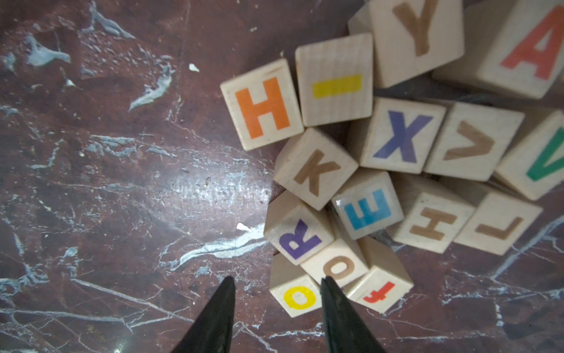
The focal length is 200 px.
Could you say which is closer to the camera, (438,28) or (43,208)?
(438,28)

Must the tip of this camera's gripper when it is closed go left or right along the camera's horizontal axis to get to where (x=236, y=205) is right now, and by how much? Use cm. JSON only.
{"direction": "left", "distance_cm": 3.0}

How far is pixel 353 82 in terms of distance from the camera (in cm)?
8.1

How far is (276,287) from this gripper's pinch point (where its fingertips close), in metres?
0.039

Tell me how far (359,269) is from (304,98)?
97mm

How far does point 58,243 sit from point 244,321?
0.170 metres

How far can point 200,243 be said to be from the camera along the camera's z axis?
6.13 inches

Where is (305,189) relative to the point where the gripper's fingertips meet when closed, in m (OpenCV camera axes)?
(0.014, -0.043, 0.005)

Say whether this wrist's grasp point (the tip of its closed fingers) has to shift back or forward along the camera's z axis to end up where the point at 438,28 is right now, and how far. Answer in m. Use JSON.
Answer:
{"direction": "back", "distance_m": 0.023}

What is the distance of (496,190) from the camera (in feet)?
0.329

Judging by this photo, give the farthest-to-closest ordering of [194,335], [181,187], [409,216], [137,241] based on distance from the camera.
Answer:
[137,241]
[181,187]
[409,216]
[194,335]

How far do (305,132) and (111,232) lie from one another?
17.0 centimetres

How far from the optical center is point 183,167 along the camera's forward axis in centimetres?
13.2

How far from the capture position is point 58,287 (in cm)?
18.5

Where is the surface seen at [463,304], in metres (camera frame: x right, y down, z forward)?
(0.156, 0.102, 0.166)

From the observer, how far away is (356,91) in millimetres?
82

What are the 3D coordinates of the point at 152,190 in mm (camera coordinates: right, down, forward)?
(-89, 11, 140)

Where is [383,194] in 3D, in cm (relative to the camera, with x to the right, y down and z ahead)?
(5.3, 1.0, 9.9)

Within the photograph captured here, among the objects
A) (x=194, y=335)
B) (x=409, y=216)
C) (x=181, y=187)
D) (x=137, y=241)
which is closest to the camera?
(x=194, y=335)

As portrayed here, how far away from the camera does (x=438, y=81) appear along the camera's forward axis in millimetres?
105

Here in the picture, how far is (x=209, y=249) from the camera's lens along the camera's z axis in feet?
0.517

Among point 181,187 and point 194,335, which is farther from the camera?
point 181,187

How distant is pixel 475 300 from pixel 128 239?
0.938 feet

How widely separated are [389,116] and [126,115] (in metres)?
0.146

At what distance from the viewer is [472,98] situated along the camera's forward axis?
10.7cm

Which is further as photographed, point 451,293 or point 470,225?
point 451,293
